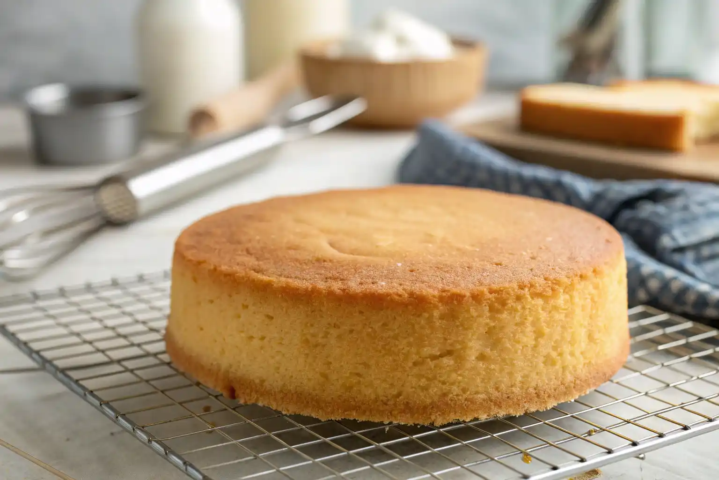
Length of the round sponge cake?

0.192 meters

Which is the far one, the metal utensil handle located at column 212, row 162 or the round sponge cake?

The metal utensil handle

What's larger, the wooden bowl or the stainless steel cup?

The wooden bowl

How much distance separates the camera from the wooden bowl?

1.042 meters

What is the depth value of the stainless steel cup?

0.962 meters

